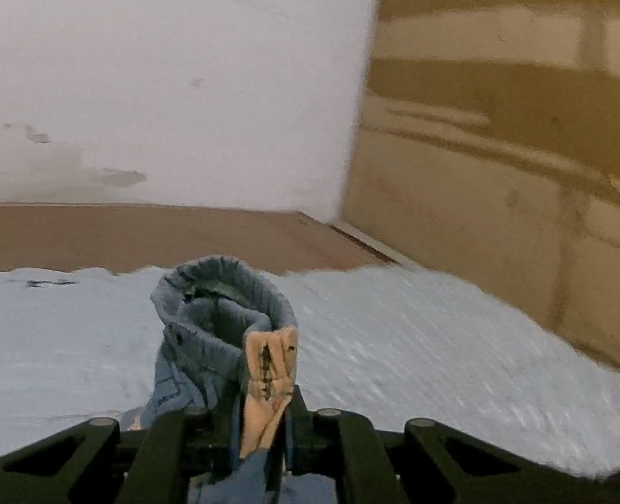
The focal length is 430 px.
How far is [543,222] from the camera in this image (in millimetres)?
898

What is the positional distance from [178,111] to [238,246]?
0.565 meters

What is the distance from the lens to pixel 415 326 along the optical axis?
2.079 ft

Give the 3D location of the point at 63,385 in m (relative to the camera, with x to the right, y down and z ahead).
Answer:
(-0.237, 0.127, 0.349)

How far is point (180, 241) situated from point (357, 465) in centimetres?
99.7

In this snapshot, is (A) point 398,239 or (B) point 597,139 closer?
(B) point 597,139

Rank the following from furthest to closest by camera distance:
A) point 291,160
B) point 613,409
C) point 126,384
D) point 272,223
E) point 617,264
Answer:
point 291,160, point 272,223, point 617,264, point 613,409, point 126,384

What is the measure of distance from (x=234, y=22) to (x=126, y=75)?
0.401 m

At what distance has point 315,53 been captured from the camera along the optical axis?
1434 millimetres

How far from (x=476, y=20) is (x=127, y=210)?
3.888 feet

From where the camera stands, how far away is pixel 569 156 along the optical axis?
831 mm

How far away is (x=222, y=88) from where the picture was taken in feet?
4.390

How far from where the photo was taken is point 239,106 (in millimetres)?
1384

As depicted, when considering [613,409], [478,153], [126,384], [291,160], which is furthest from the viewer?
[291,160]

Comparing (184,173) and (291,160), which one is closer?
(184,173)

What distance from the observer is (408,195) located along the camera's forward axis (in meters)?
1.328

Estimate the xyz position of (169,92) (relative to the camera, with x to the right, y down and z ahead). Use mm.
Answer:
(-439, -527, 1266)

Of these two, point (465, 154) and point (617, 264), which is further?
point (465, 154)

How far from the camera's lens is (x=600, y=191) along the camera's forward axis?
2.507 feet

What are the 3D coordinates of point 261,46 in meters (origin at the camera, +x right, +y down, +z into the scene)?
(-0.149, -0.709, 1.344)

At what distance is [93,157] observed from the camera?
3.994ft

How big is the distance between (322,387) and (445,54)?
112.2 cm

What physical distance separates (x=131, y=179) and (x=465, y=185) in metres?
1.025
